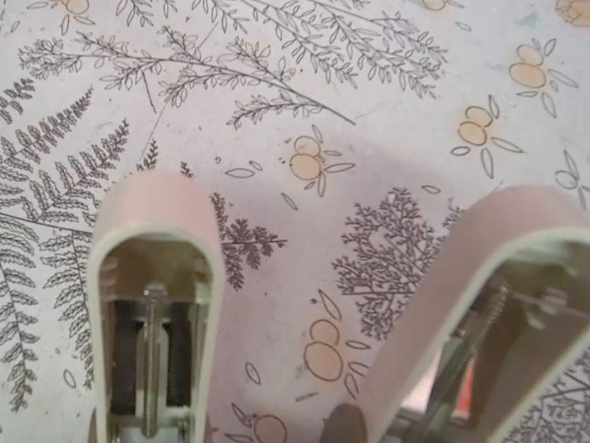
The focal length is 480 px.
Prompt: Distance, the spot at [378, 247] to the spot at [493, 377]? In inches, please. Tell me briefly.
Response: 2.5 inches

Prompt: From the camera, how far is the spot at [378, 247]? In inches, please. Tell me briefly.
Response: 6.4 inches or so.

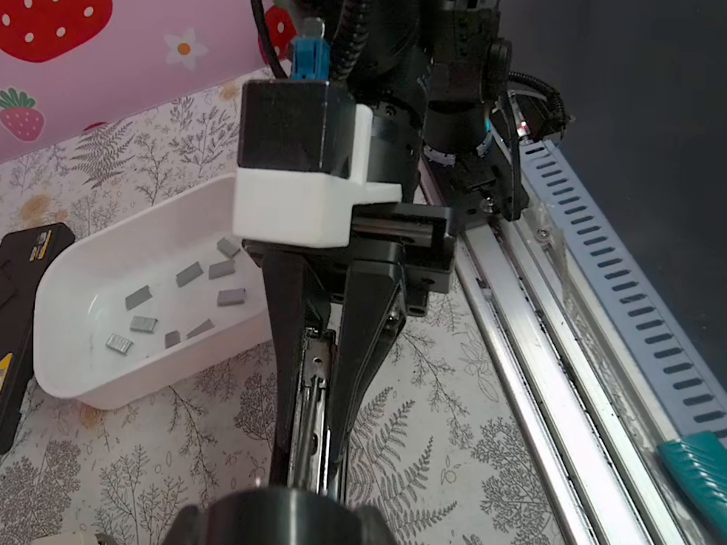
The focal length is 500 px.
Prompt: Distance, the spot at [117, 501] to the spot at [471, 430]? In inches, please. Tell me briefly.
Response: 11.5 inches

Prompt: From the camera, how far is the spot at [461, 303]? In inches, please. Tell me briefly.
Response: 17.6 inches or so.

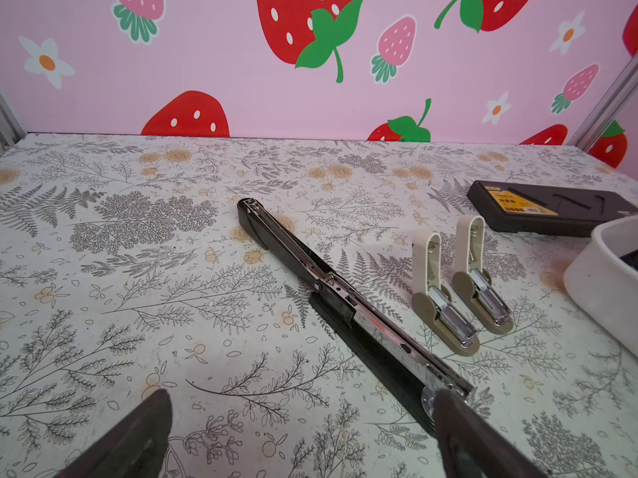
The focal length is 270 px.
Prompt: Distance, the spot at [479, 110] to the spot at [580, 279]? In inches, please. Tell me briefly.
Response: 17.3 inches

Prompt: From the camera, how far is the spot at [489, 333]? In inches, please. Tell me briefly.
Response: 10.5 inches or so.

